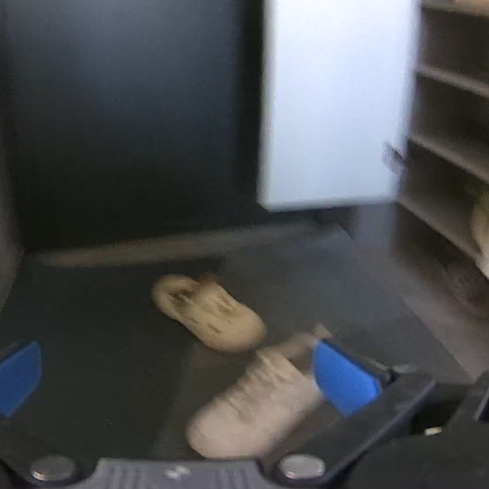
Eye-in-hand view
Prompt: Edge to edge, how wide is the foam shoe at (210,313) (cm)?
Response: 11.2 cm

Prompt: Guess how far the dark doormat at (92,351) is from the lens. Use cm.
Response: 83.0 cm

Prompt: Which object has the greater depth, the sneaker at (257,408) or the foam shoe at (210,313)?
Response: the foam shoe

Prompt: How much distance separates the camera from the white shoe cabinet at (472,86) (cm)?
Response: 70.6 cm

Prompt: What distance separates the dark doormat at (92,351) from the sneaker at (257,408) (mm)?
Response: 365 mm

